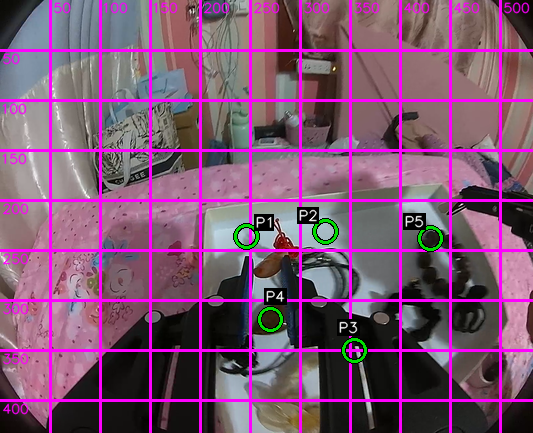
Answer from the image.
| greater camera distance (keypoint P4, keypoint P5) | Keypoint P5. |
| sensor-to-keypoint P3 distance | 0.048 meters. |
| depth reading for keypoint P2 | 0.216 meters. |
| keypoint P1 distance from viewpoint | 0.211 meters. |
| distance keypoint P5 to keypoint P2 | 0.136 meters. |
